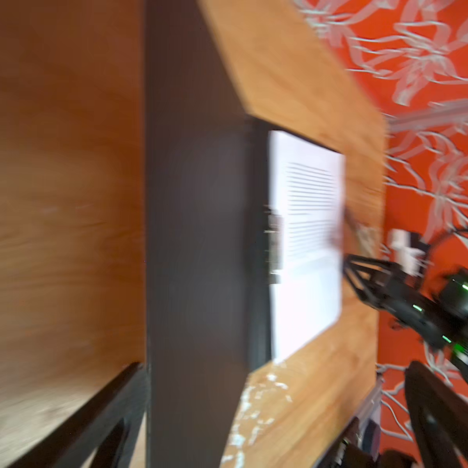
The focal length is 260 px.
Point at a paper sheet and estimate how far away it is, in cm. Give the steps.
Location: (306, 169)
Edge pixels: (306, 141), (306, 343)
Apparent span = 343 - 141 = 202 px
Real span: about 31.9 cm
Depth = focal length * real span / apparent span = 260 * 31.9 / 202 = 41.1 cm
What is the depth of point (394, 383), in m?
0.80
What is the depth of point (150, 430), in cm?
23.5
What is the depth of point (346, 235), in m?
0.57
